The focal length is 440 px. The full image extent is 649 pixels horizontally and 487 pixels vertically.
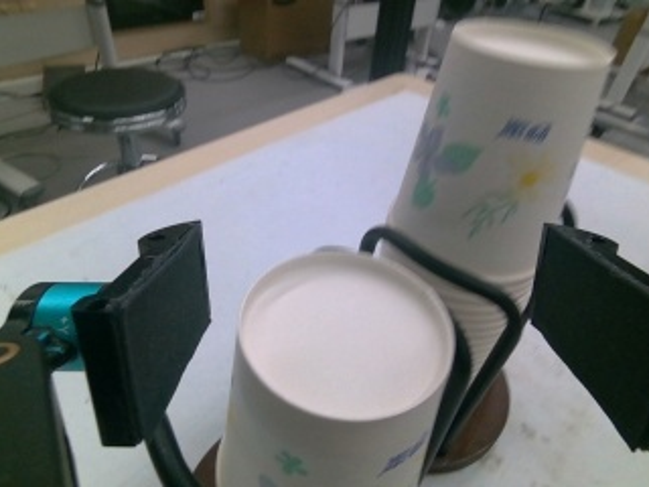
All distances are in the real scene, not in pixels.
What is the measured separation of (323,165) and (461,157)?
31.1cm

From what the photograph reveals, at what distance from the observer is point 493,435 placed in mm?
233

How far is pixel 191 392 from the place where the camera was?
9.83 inches

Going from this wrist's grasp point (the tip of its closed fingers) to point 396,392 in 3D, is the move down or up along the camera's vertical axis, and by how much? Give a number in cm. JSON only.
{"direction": "down", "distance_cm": 2.5}

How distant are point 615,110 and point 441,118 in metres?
2.659

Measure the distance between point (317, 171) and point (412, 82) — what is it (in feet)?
1.125

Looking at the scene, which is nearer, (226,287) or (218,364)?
(218,364)

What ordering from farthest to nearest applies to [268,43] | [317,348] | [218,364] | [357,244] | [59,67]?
[268,43]
[59,67]
[357,244]
[218,364]
[317,348]

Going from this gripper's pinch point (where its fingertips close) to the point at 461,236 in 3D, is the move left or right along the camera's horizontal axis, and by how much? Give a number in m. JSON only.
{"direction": "right", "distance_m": 0.039}

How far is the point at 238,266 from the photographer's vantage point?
32.9 cm

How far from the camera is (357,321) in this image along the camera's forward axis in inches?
4.40

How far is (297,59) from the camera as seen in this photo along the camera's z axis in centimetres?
248.7

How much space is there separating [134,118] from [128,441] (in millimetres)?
1056

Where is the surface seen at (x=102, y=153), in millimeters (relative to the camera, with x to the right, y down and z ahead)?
(-815, -332, 1622)

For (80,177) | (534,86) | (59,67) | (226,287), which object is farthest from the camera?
(59,67)

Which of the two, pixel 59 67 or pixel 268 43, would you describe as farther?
pixel 268 43

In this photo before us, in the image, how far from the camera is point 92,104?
0.991 meters

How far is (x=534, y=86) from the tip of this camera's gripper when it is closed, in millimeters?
77

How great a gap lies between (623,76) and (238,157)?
258.8cm

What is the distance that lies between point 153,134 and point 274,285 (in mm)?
1829

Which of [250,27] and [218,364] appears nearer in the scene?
[218,364]

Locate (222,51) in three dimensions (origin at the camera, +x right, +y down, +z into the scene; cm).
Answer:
(-60.2, -112.7, 258.9)

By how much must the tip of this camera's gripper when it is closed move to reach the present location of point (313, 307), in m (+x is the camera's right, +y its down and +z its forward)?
(-0.014, 0.009, 0.001)

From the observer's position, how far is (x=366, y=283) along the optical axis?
122mm

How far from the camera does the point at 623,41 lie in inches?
103.53

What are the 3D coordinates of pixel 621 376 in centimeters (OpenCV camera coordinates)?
(5.2, 2.3, 7.6)

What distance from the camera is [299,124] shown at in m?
0.556
